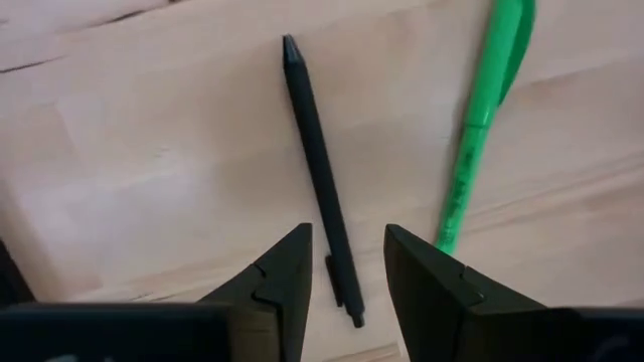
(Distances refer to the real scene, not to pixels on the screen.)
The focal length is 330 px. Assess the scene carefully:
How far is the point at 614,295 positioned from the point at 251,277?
0.219m

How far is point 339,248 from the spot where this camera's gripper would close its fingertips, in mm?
54

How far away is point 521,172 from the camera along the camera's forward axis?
161 millimetres

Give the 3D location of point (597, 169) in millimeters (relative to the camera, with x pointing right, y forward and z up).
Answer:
(138, 163, 7)

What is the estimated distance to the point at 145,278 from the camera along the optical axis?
0.167 meters

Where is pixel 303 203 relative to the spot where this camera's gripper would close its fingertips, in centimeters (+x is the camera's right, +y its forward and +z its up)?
(-2.0, 5.0, 0.9)

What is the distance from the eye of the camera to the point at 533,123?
0.507 ft

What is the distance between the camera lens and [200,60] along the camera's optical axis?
139mm

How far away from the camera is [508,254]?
0.567ft

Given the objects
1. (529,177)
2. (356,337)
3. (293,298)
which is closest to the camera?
(293,298)

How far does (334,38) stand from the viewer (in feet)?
0.459

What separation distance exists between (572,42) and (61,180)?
0.242 m

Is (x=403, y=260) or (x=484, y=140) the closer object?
(x=403, y=260)

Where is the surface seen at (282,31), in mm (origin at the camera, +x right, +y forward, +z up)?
(-18, 138, 65)

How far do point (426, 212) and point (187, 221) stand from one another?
11.9 centimetres

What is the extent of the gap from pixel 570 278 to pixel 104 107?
25.3 centimetres

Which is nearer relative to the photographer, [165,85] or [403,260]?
[403,260]

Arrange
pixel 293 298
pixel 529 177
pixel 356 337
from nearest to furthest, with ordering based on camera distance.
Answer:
pixel 293 298 < pixel 529 177 < pixel 356 337

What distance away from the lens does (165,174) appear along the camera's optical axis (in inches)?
6.01

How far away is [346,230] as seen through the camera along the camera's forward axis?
165 millimetres

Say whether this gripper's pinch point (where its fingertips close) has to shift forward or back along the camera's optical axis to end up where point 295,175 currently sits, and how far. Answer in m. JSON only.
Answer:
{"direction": "forward", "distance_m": 0.046}

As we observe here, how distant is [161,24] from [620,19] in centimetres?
20.1

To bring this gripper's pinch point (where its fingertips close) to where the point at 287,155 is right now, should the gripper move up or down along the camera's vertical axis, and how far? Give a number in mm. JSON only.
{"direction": "up", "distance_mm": 32}

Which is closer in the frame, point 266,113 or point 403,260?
point 403,260

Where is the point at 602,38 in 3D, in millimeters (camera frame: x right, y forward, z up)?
(126, 146, 66)

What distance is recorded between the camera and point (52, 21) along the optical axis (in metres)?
0.133

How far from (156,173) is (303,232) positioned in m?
0.093
